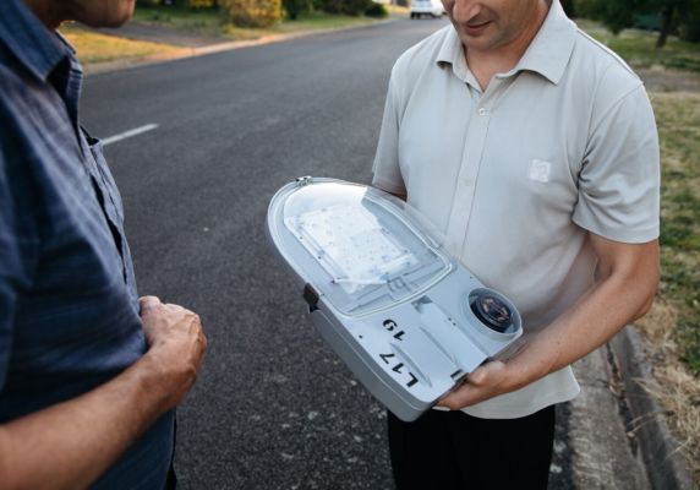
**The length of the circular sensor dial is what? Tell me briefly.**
About 0.08 metres.

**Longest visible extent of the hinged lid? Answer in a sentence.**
I'd guess 0.33 metres.

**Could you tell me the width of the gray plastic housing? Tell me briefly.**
Just about 0.25 metres.

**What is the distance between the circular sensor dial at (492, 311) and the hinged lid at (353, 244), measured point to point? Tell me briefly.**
Best guess: 0.27 metres.

